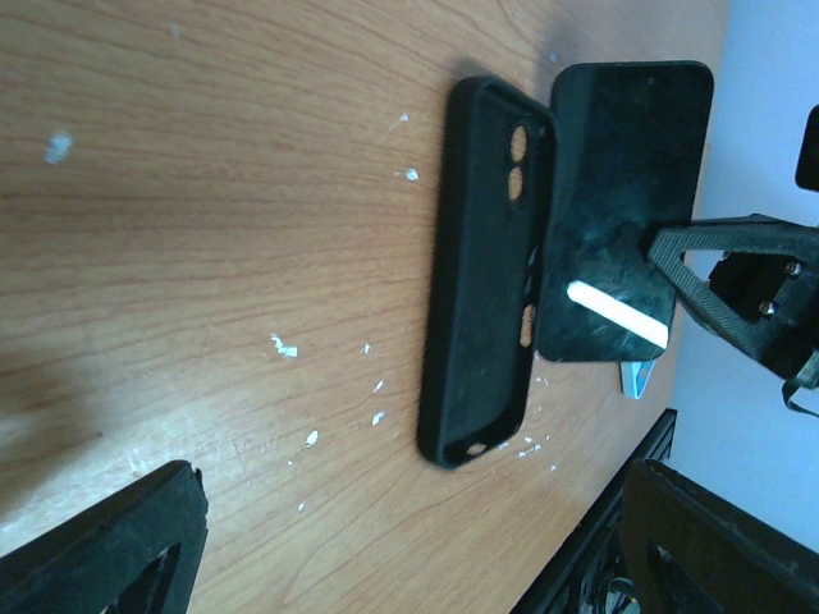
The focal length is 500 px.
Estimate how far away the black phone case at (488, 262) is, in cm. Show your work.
Real size: about 15.5 cm
Edge pixels: (470, 459), (505, 83)
Apparent size = sqrt((505 - 470)^2 + (459 - 83)^2) = 378 px
Depth = focal length * real size / apparent size = 500 * 15.5 / 378 = 20.5 cm
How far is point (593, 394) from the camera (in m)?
0.379
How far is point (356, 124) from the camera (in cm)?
14.5
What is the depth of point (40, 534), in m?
0.096
